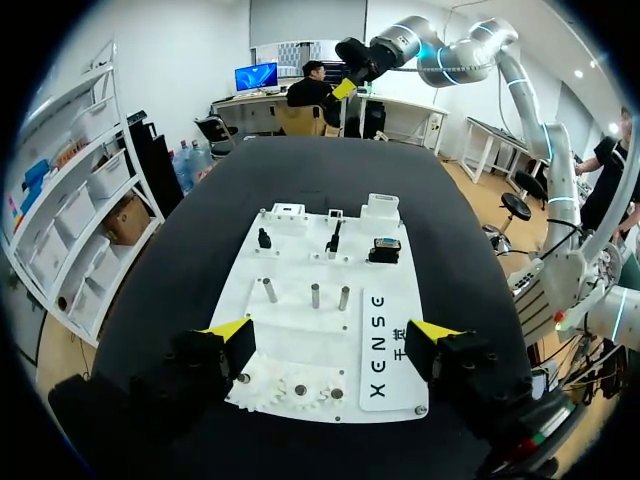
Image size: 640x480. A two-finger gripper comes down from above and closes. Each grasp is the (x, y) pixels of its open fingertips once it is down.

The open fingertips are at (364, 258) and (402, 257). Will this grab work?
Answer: Yes

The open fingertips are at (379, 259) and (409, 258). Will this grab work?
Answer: No

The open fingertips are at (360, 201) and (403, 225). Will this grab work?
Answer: Yes

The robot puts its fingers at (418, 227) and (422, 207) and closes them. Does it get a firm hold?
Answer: No

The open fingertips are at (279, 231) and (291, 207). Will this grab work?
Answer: Yes

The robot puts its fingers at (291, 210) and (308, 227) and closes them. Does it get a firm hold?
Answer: No

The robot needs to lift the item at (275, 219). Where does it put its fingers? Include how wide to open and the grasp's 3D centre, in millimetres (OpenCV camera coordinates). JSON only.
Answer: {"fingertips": [[265, 214], [315, 218]], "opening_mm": 87, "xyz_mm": [-67, -48, 347]}

